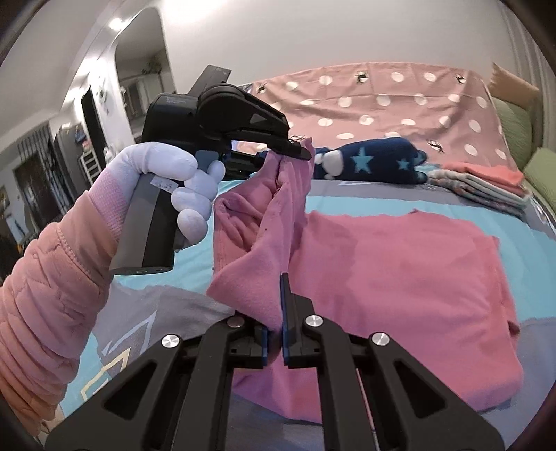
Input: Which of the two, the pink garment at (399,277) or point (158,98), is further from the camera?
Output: The pink garment at (399,277).
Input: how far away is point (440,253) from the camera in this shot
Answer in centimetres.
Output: 21.3 cm.
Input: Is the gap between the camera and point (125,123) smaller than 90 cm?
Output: Nope.
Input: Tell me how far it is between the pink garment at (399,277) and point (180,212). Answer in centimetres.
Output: 22.5 cm.
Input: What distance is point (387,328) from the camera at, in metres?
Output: 0.161 m.
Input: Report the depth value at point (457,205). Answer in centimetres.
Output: 29.3 cm.
